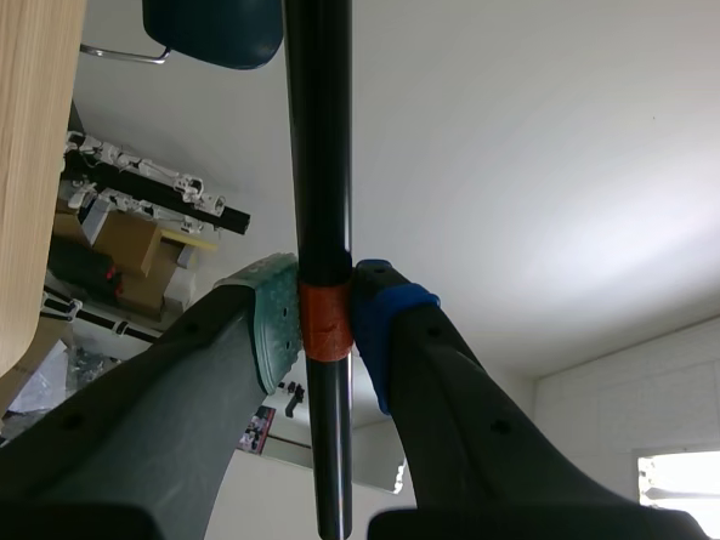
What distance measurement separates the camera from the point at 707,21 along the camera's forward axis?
36.91 inches

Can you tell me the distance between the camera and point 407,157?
4.975ft

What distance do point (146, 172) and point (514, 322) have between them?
171.3 cm

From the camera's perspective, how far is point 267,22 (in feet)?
2.461

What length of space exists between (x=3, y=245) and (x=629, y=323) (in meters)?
2.179

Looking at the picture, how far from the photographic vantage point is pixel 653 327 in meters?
1.968

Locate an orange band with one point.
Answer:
(324,336)

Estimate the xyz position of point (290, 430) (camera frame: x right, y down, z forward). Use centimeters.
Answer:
(-54.8, 127.2, 380.6)

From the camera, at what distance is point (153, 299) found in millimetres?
2270

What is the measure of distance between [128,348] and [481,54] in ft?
5.921

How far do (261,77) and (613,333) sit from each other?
1823 mm

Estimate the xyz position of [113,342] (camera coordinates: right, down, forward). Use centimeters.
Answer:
(-103.9, 30.7, 202.2)

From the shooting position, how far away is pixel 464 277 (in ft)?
6.700

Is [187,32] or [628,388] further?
[628,388]

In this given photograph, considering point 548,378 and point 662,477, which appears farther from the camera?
point 548,378

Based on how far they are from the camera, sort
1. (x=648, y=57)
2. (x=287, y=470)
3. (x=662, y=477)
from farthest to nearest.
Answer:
(x=287, y=470), (x=662, y=477), (x=648, y=57)

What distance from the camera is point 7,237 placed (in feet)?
1.363

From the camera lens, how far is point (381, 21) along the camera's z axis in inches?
44.66
